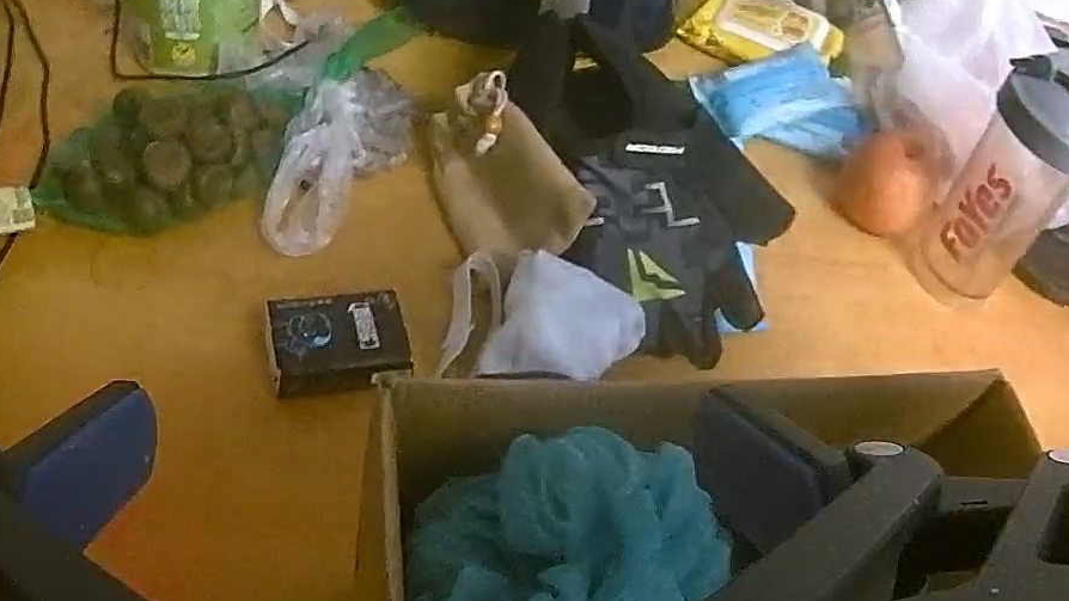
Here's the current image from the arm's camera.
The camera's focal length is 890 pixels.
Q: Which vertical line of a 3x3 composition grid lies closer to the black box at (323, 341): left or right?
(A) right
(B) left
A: B
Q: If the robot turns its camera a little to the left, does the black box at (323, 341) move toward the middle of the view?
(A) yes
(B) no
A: A
